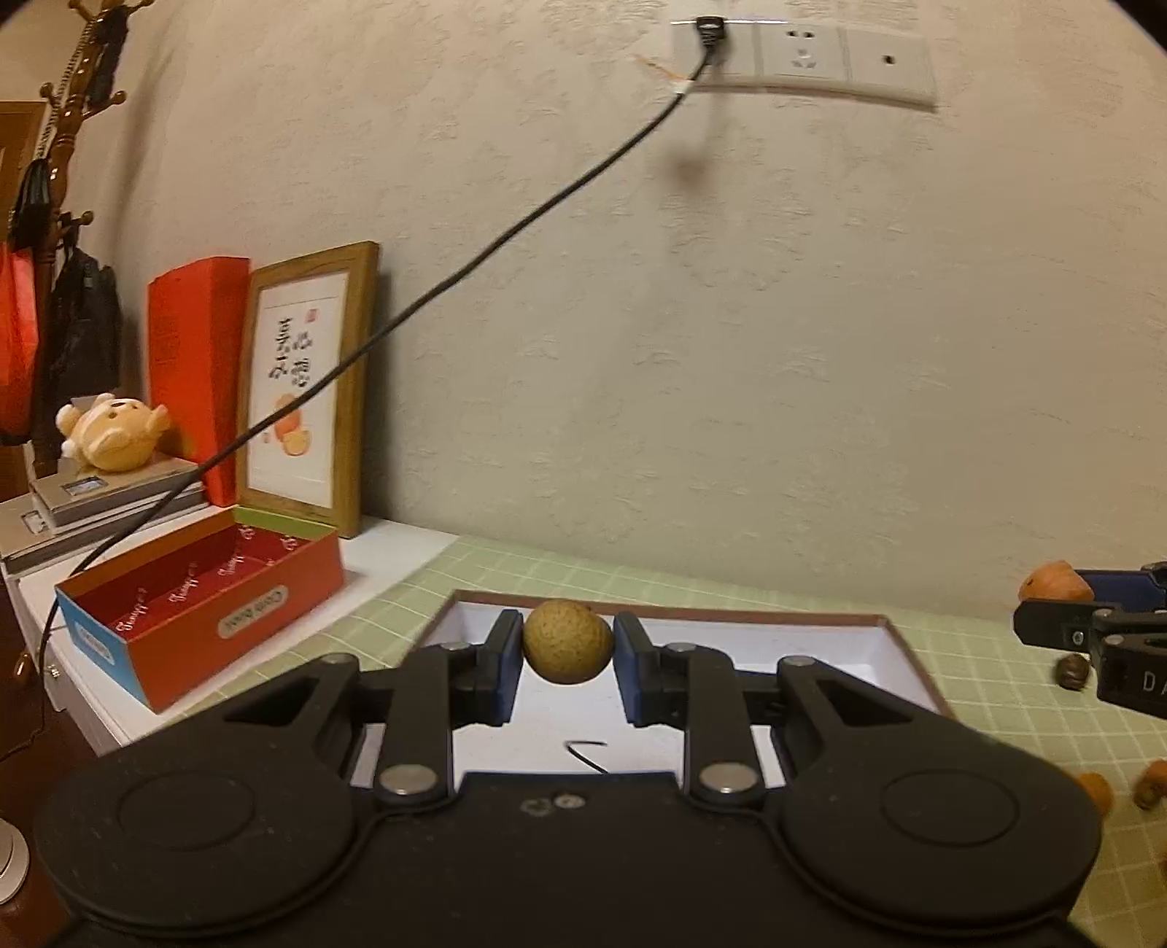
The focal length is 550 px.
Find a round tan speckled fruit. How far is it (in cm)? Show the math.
Position in the image: (567, 640)
Edges: (568, 599), (568, 685)
Span in the image = 685 - 599 = 86 px
True span ≈ 2.2 cm
Depth = focal length * true span / span in the image = 550 * 2.2 / 86 = 14.1 cm
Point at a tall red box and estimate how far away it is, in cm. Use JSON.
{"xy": [194, 365], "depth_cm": 64.3}
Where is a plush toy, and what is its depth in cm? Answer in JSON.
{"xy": [110, 434], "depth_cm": 57.3}
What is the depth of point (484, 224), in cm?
53.5
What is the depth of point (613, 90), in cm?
44.2
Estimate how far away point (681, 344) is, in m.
0.496
